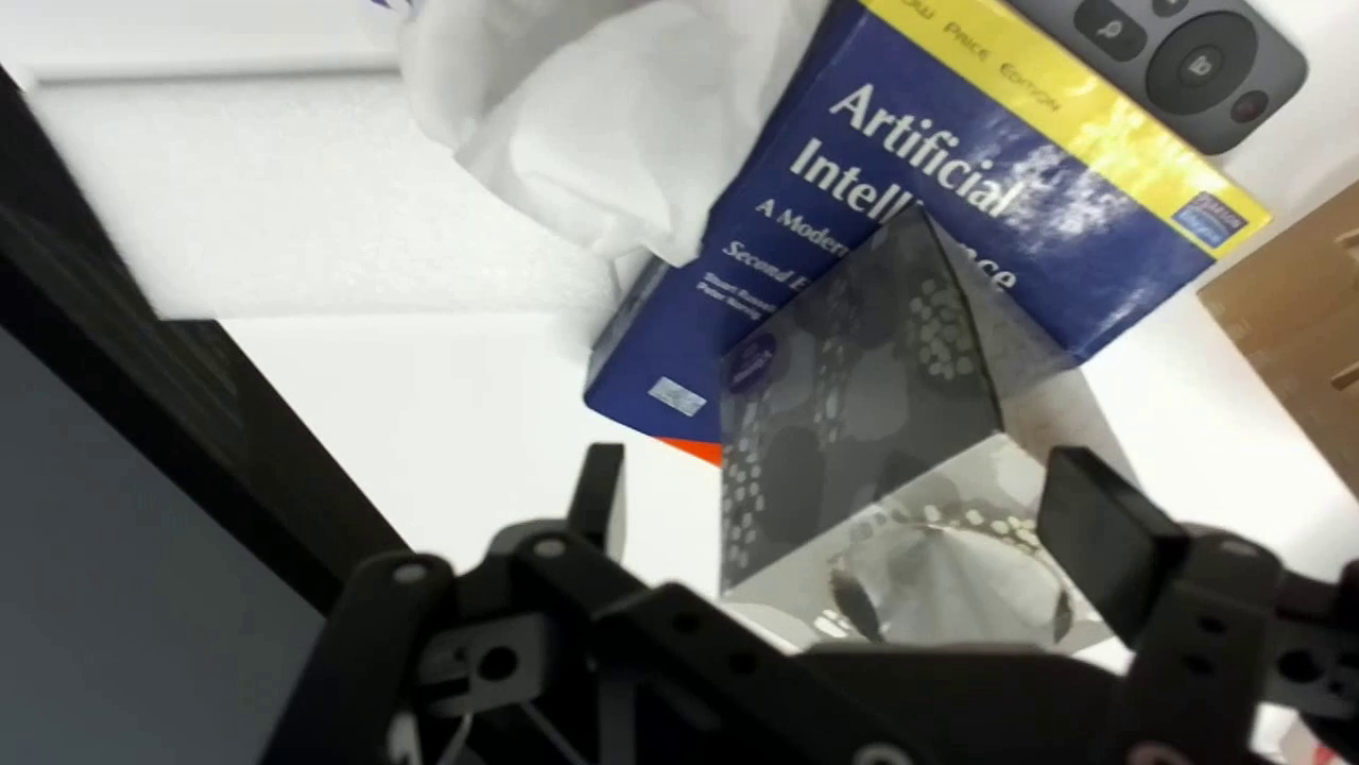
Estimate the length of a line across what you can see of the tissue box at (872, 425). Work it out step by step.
Physical span ≈ 14.1 cm
Edges: (722, 422), (1108, 430)
Span in the image = √((1108 − 722)² + (430 − 422)²) = 386 px
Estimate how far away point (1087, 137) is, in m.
0.282
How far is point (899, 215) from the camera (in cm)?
30.4
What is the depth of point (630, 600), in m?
0.096
